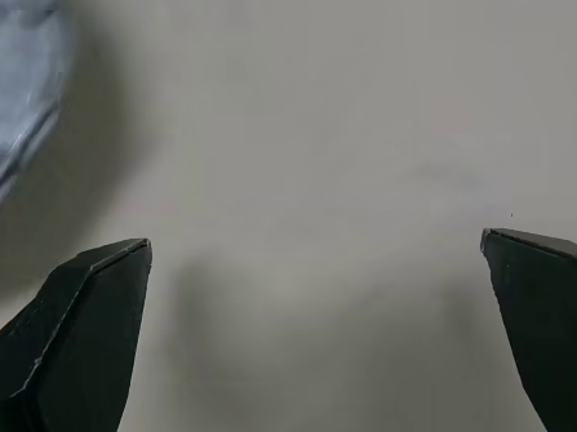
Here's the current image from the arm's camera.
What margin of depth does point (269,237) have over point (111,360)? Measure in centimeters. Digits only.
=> 5.5
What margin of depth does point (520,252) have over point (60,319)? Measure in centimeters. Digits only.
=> 2.6
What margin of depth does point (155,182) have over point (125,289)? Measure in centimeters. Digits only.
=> 3.9
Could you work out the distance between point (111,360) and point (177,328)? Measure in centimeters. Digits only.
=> 4.4
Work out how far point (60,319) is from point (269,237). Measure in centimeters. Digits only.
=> 7.4
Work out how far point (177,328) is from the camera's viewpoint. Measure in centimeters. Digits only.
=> 12.3
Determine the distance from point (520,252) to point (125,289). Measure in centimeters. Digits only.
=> 6.9
